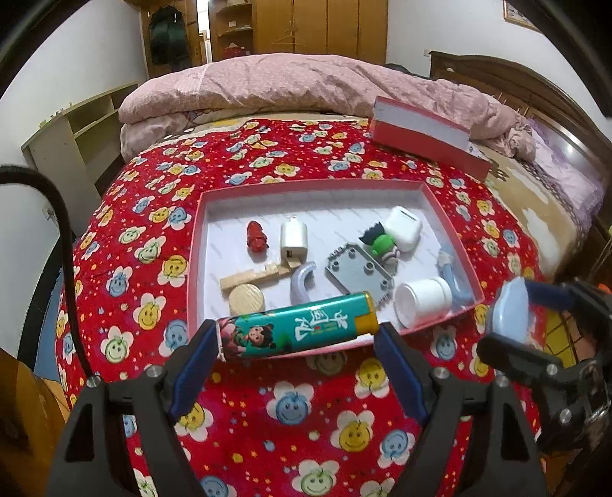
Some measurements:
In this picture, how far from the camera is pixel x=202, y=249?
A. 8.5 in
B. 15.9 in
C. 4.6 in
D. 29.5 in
A
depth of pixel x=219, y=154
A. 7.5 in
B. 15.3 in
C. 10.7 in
B
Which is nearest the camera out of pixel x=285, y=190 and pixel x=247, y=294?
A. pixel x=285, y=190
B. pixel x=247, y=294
B
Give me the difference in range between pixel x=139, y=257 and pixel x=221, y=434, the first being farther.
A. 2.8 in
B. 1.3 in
A
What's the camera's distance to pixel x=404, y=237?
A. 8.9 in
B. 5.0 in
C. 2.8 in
A
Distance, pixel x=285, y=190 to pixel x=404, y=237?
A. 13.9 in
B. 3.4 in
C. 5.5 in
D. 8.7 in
C
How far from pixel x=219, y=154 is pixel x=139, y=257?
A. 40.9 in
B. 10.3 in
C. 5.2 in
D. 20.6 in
B
